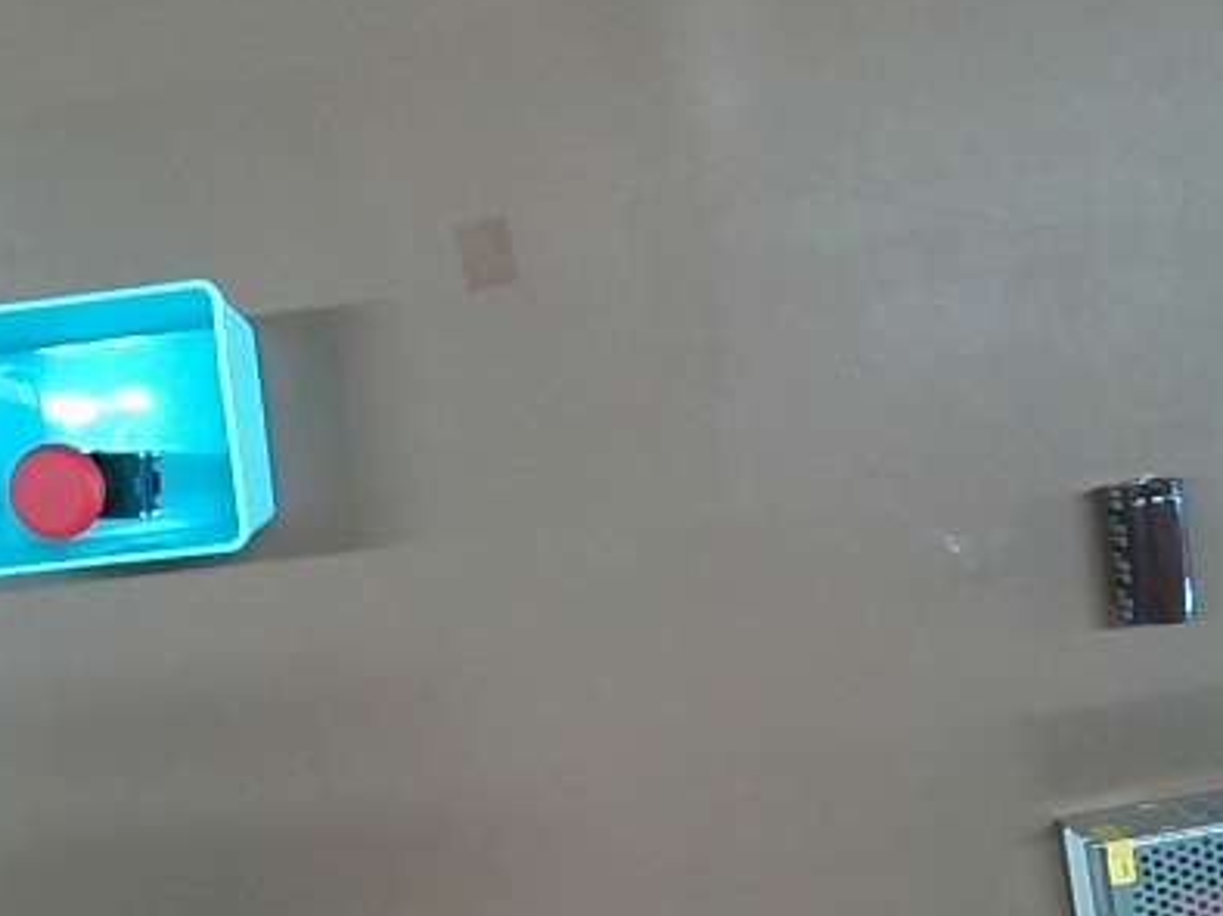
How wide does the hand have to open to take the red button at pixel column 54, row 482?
3.7 centimeters wide.
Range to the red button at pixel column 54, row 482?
I'd estimate 46.7 centimeters.
